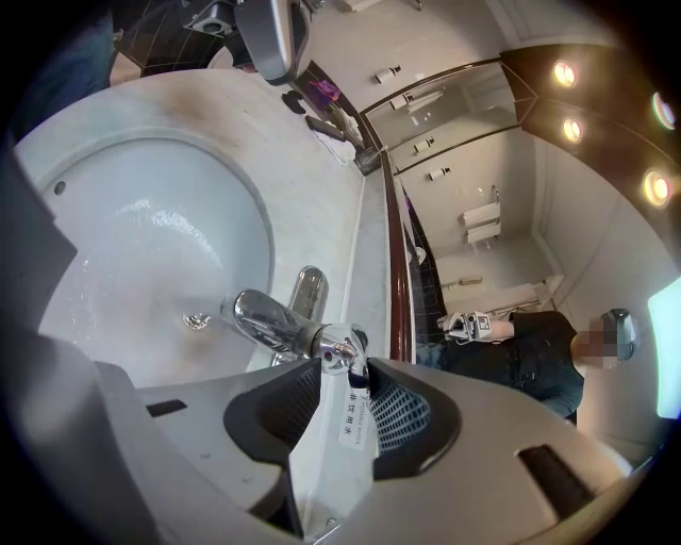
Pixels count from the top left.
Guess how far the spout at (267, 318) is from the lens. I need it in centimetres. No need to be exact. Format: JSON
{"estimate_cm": 11}
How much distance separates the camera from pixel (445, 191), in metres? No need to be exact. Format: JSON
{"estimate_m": 1.05}
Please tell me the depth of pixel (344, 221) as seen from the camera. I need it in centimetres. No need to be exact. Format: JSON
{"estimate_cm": 41}
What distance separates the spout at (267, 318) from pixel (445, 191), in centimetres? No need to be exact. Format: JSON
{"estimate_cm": 146}
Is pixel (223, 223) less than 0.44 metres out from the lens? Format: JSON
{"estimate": true}
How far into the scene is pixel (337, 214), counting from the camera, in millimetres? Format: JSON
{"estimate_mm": 398}
